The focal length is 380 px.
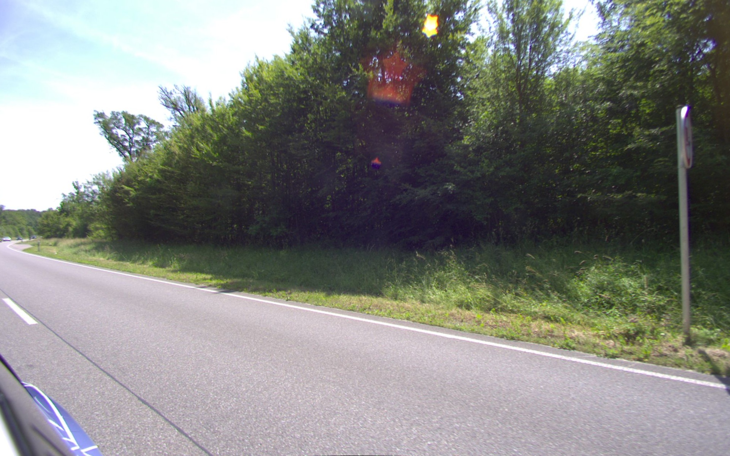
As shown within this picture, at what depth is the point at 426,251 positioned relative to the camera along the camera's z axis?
1291 cm

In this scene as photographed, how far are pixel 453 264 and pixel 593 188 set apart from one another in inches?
175

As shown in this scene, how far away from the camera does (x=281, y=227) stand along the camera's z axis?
71.7 feet

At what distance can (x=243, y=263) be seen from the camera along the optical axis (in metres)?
16.1

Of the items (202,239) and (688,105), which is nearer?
(688,105)

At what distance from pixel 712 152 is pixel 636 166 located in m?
1.68

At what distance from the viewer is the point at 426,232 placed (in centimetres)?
1345

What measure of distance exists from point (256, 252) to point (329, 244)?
3939 millimetres

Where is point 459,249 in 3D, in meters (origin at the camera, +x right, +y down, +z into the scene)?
(3.55, 0.78, 13.37)

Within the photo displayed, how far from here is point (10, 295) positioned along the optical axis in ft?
31.7

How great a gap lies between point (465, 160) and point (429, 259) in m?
3.31

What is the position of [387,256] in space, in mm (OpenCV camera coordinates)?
(1009, 1055, 13688)

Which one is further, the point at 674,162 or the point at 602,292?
the point at 674,162

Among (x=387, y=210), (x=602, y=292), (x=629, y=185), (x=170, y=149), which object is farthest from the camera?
(x=170, y=149)

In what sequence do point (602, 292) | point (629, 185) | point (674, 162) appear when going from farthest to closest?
point (629, 185) → point (674, 162) → point (602, 292)

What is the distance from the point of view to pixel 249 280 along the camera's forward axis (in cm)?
1342

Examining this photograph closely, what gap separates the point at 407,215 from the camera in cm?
1477

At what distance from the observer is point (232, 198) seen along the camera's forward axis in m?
22.0

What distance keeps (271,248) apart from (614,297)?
15.7 meters

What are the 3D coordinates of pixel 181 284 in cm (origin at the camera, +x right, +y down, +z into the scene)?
(-556, 175, 1182)

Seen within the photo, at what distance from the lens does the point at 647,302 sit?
7.01 metres

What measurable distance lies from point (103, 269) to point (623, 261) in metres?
20.6
